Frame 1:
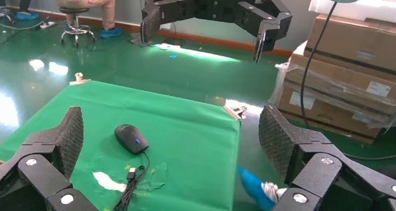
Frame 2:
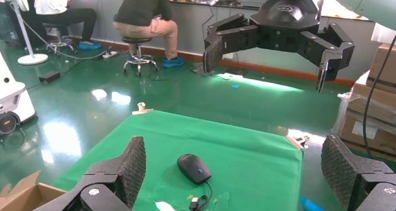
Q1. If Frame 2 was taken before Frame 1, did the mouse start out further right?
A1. yes

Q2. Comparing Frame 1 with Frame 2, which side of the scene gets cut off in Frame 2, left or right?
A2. right

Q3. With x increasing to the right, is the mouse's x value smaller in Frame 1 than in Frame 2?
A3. yes

